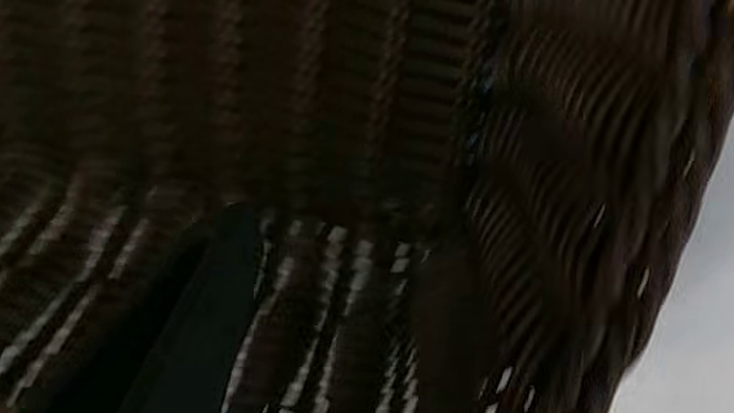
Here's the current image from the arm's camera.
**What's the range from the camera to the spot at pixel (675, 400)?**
Approx. 31.9 cm

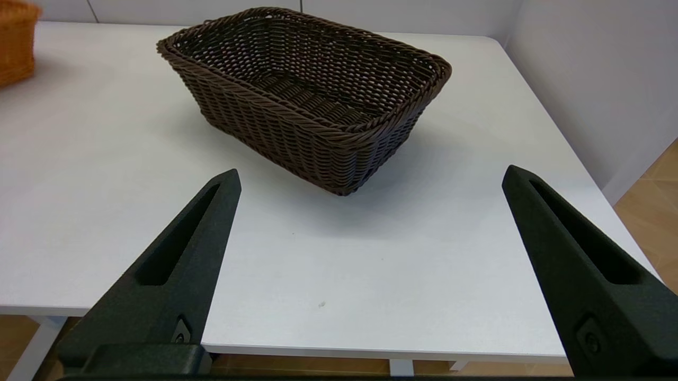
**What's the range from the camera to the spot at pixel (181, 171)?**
Approx. 38.2 cm

